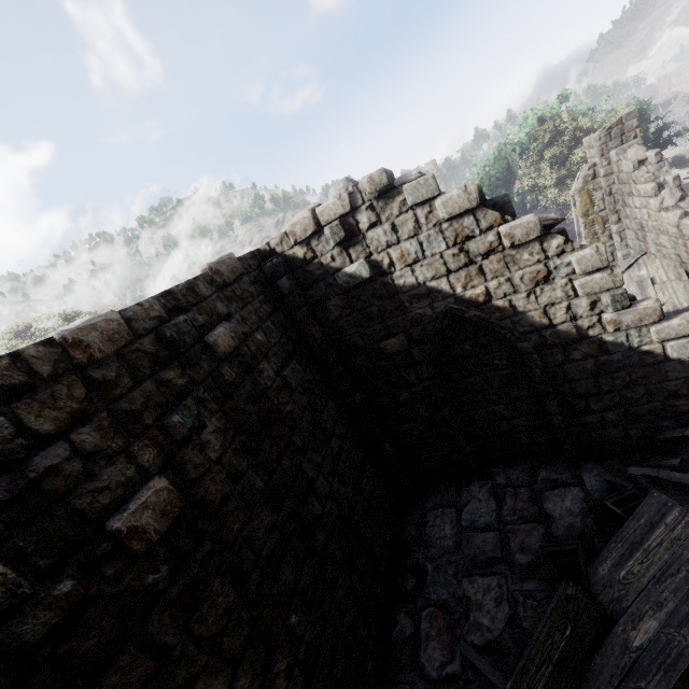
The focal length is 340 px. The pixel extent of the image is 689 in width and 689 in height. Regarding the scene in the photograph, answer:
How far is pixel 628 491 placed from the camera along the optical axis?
586 centimetres

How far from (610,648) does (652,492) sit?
7.49 ft

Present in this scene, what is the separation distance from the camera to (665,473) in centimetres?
609

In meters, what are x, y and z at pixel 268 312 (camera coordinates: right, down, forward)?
(-1.38, -0.58, 6.25)

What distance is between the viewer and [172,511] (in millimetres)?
3303

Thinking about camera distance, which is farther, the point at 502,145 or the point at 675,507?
the point at 502,145

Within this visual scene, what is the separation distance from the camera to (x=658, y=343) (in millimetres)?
6020

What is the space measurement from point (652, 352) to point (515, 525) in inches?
160

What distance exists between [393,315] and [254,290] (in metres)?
2.70

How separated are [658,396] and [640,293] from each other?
20.6ft

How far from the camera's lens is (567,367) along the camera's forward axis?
6535mm

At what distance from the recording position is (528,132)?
1212 inches

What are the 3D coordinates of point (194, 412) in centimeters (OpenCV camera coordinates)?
(-176, 80, 403)

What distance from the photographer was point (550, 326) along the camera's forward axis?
6273 mm

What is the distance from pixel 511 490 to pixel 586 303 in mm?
4154

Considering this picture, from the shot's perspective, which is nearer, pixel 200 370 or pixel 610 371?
pixel 200 370

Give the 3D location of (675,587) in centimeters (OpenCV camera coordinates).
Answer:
(420, 308, 437)

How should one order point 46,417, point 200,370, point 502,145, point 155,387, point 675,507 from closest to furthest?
point 46,417, point 155,387, point 200,370, point 675,507, point 502,145

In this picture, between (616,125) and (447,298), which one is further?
(616,125)

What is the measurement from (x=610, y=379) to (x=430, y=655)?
18.9 ft

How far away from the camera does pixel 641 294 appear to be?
10.8m

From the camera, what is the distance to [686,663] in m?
3.87

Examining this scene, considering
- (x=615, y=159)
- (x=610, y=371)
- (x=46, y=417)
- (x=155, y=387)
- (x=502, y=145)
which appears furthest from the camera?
(x=502, y=145)
